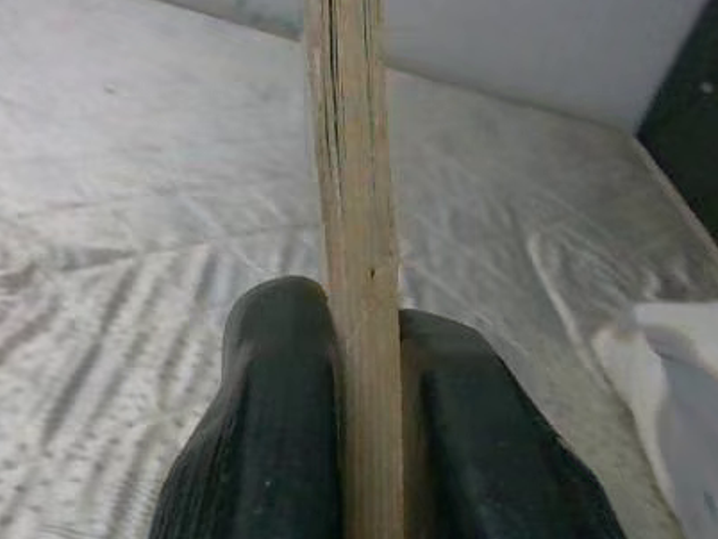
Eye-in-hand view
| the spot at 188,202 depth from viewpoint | 78.4 centimeters |
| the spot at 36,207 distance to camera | 69.8 centimeters |
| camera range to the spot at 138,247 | 69.5 centimeters |
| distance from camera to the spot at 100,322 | 59.5 centimeters |
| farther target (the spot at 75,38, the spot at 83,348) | the spot at 75,38 |
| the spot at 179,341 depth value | 60.5 centimeters |
